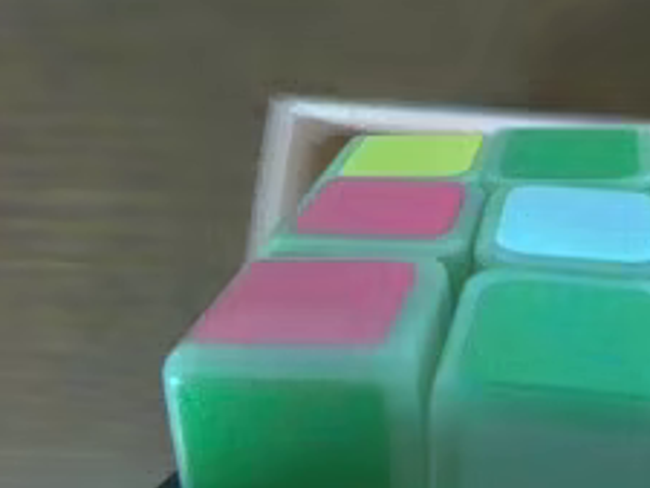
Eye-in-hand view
0.6 meters — is the spot at (498, 90) closer than that to the camera?
yes
How far away does the green-bodied puzzle cube @ (573, 379) sit from the point where this was shot in metres? Digits only.
0.065
how far away is the spot at (166, 255) from the green-bodied puzzle cube @ (573, 379)
Use metres. Digits only.
0.233
Is the spot at (7, 293) in front of the spot at (573, 258), as seen from the camera?
no
which one closer to camera, the spot at (131, 278) or the spot at (359, 460)?
spot at (359, 460)
I'd like to know the distance between the spot at (131, 278) and the spot at (359, 460). Use metres. Digits only.
0.231
I want to know how far the spot at (267, 157) is from the spot at (7, 293). Use metres. Digits only.
0.089
How much distance separates the camera from the spot at (267, 157) in metres? Digits only.
0.281
